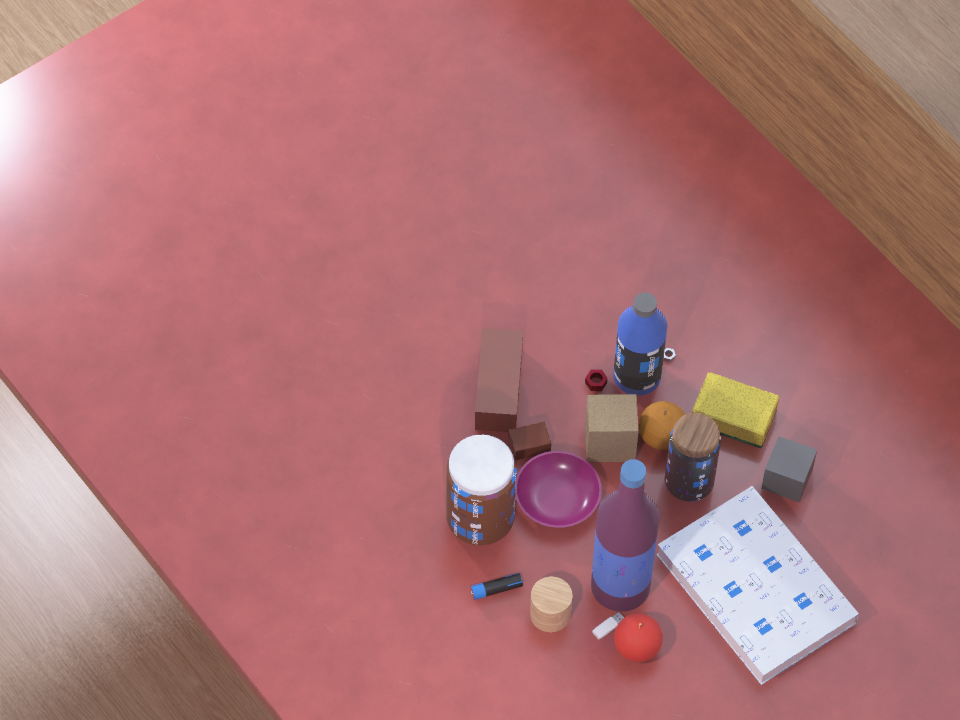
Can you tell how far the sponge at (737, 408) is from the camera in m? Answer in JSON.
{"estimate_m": 3.81}

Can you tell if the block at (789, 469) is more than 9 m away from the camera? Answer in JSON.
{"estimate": false}

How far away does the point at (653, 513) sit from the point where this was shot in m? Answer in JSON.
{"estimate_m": 3.54}

